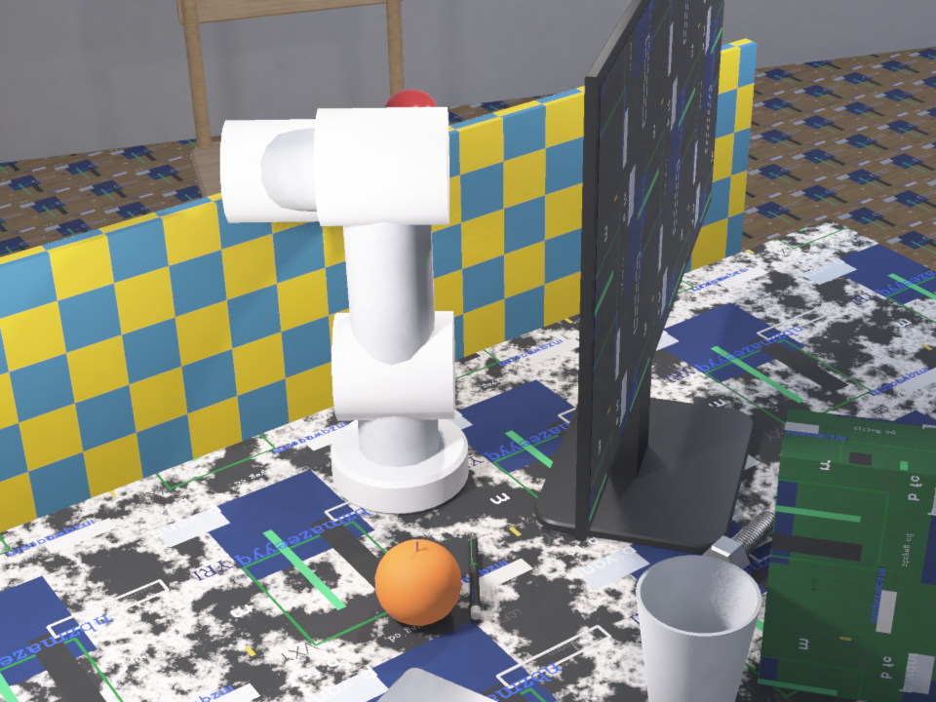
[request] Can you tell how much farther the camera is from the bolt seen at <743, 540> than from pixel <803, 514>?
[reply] 0.7 feet
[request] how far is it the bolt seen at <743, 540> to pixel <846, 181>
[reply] 9.1 feet
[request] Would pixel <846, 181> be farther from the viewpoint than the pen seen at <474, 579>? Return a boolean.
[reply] true
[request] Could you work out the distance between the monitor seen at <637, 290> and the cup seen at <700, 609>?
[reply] 0.8 feet
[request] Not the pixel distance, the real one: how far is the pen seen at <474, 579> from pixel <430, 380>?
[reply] 0.6 feet
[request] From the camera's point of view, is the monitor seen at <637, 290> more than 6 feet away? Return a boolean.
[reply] false
